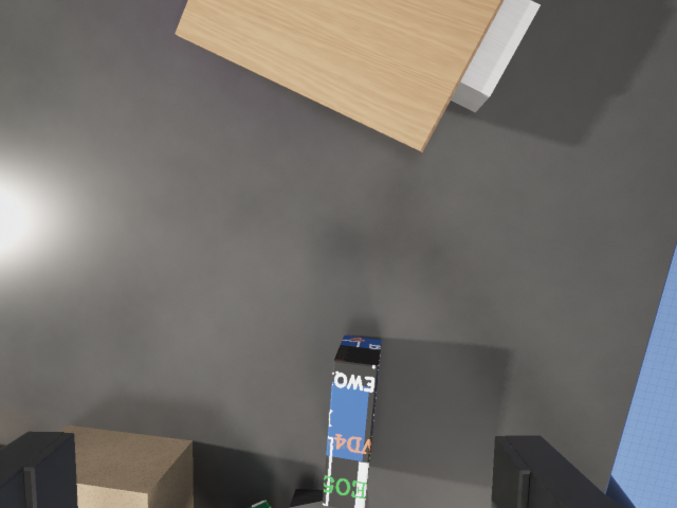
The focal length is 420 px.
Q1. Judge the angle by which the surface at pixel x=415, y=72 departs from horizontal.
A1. 15°

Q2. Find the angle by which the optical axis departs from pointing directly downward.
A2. 11°

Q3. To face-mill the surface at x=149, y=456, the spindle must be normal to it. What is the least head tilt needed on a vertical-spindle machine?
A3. 90°

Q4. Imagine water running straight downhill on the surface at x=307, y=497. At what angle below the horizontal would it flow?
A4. 90°

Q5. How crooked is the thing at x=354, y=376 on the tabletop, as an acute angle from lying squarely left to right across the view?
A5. 85°

